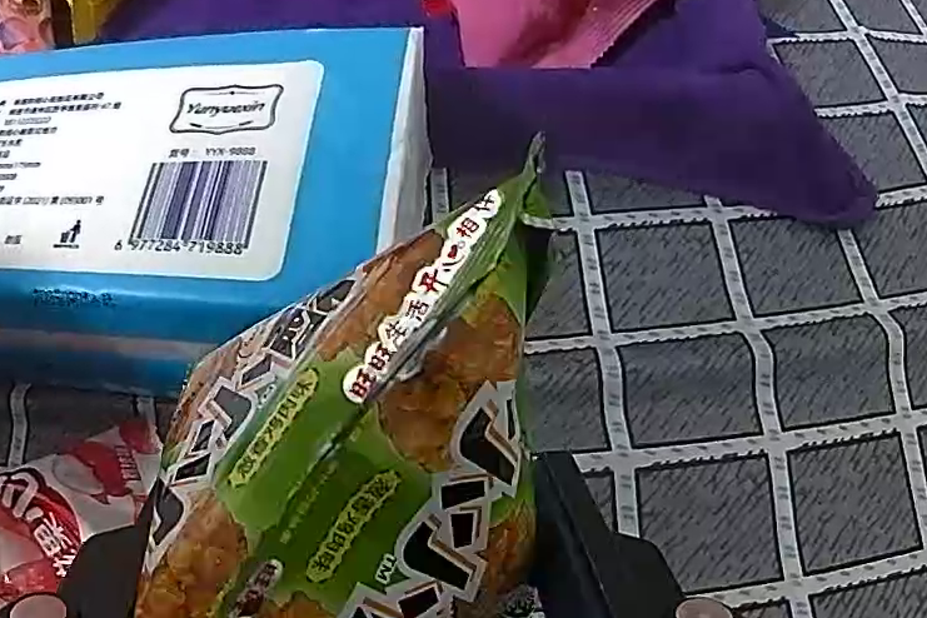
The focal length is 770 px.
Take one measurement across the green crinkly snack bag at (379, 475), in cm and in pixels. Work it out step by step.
Physical size ≈ 4.7 cm
Opposite edges: (165, 441), (534, 501)
Size in the image = √((534 - 165)² + (501 - 441)²) = 374 px
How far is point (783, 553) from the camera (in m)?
0.16
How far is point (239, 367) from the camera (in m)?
0.10
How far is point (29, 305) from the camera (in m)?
0.17
